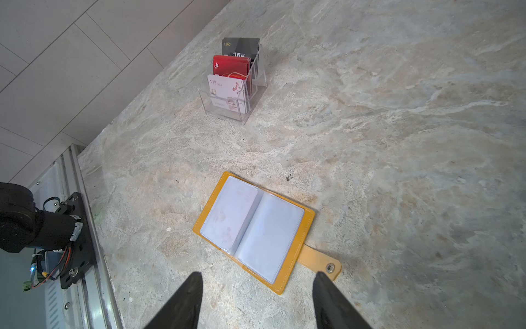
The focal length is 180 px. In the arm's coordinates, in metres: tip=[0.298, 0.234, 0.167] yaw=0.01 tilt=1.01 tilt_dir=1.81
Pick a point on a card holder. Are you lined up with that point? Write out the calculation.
Card holder: pixel (253, 230)
Where the gripper would land if lowered vertically: (294, 284)
Gap right in the image ≈ -0.047 m
Gap up in the image ≈ 0.060 m
Image right, in the arm's axes = (cos(yaw), sin(yaw)) = (cos(0.01), sin(0.01)) = (1.000, 0.010)
Image up, in the arm's axes = (-sin(yaw), cos(yaw)) = (-0.010, 1.000)
Move = gap right × image right + gap up × image up = -0.047 × (1.000, 0.010) + 0.060 × (-0.010, 1.000) = (-0.048, 0.060) m
Target = tip + move = (0.298, 0.234) + (-0.048, 0.060) = (0.250, 0.294) m
Length of the move = √((-0.048)² + 0.060²) = 0.077 m
Lined up (within 0.02 m)? 0.077 ≥ 0.02, so no
